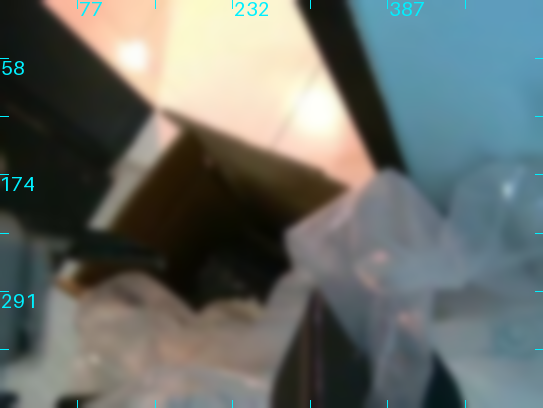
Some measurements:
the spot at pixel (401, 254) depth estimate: 10.3 cm
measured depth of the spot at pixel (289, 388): 7.5 cm
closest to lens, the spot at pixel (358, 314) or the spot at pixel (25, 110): the spot at pixel (358, 314)
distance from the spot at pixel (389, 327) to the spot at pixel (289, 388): 2.1 cm
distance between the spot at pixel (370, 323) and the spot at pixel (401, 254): 2.3 cm
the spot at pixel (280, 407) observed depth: 7.4 cm
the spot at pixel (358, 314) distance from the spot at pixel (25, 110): 109.1 cm
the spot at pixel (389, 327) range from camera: 8.3 cm
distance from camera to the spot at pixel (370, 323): 8.6 cm
